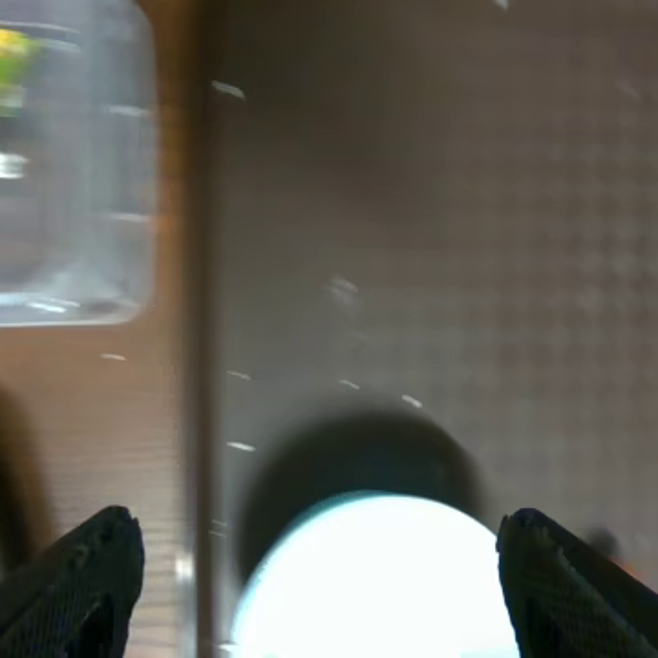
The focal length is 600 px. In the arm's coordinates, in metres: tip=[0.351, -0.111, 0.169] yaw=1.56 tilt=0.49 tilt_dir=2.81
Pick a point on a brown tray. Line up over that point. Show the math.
Brown tray: at (499, 198)
Going straight down, the gripper lands at: (253, 405)
Gap right in the picture ≈ 0.116 m
Gap up in the picture ≈ 0.098 m
Picture right, in the arm's axes = (cos(yaw), sin(yaw)) = (cos(1.56), sin(1.56)) = (0.011, 1.000)
Picture up, in the arm's axes = (-sin(yaw), cos(yaw)) = (-1.000, 0.011)
Move = gap right · picture right + gap up · picture up = 0.116 · (0.011, 1.000) + 0.098 · (-1.000, 0.011) = (-0.097, 0.117) m
New position = tip + move = (0.351, -0.111) + (-0.097, 0.117) = (0.254, 0.006) m
Distance to move = √((-0.097)² + 0.117²) = 0.152 m
Lined up before the move (within 0.02 m)? 0.152 ≥ 0.02, so no
